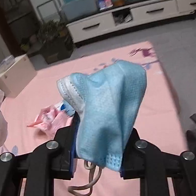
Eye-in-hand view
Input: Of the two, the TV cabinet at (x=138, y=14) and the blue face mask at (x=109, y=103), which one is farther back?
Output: TV cabinet
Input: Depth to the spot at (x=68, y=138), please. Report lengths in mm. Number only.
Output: 93
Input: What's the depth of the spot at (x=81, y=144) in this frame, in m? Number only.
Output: 0.081
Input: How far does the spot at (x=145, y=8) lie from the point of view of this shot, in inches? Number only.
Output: 62.4
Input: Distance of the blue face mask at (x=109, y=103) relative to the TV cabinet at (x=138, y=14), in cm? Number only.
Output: 191.9
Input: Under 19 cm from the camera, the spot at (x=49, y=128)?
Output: no
